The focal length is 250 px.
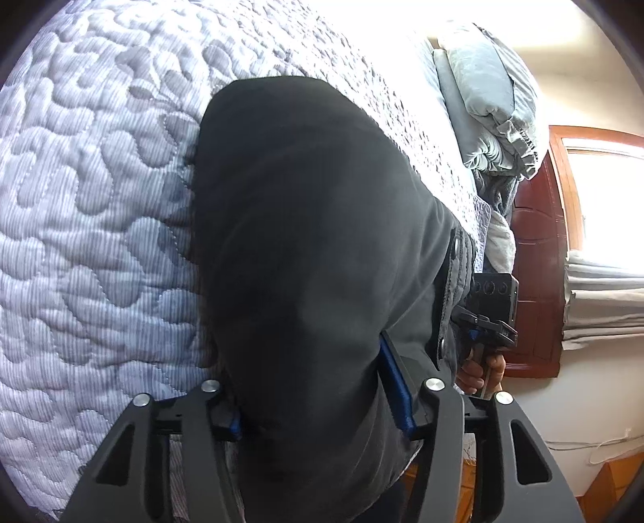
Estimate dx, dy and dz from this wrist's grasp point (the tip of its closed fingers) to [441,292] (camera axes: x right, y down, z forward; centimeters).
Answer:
(9.3, -2.0, 4.4)

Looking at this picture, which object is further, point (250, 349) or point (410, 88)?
point (410, 88)

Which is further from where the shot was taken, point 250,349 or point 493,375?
point 493,375

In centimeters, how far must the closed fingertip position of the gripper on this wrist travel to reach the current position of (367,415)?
5.0

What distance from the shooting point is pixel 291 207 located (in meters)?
0.08

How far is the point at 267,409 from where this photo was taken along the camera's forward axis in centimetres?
7.4

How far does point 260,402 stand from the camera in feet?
0.25

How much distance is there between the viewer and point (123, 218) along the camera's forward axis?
0.264 ft

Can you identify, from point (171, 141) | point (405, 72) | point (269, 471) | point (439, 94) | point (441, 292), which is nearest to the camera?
point (269, 471)

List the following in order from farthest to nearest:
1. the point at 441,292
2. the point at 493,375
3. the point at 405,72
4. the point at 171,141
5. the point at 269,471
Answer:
the point at 405,72
the point at 493,375
the point at 441,292
the point at 171,141
the point at 269,471

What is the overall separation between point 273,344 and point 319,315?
0.058 feet

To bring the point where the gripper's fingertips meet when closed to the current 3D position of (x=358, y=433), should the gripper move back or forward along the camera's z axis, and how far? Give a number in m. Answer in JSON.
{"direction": "back", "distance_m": 0.042}

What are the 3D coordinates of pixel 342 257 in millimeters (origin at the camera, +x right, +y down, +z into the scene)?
(7, -5, 82)

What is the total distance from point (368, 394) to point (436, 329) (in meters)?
0.11

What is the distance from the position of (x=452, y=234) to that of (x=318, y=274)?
0.14 metres

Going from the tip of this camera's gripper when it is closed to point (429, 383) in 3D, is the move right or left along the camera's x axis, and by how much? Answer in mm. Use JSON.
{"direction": "right", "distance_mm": 37}

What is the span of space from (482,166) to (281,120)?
114.4 cm

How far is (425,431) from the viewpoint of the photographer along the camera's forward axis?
60 mm

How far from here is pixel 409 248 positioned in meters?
0.12

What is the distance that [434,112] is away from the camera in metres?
0.55

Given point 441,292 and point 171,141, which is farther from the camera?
point 441,292

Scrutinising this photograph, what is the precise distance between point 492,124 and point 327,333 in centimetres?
102.4

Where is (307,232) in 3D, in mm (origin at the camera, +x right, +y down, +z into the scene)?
(-5, -13, 77)

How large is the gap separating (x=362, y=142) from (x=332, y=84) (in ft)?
0.63

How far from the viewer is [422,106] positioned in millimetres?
470

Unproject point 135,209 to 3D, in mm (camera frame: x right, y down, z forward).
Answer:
(-83, -29, 85)

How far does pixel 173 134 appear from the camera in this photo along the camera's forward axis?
0.10m
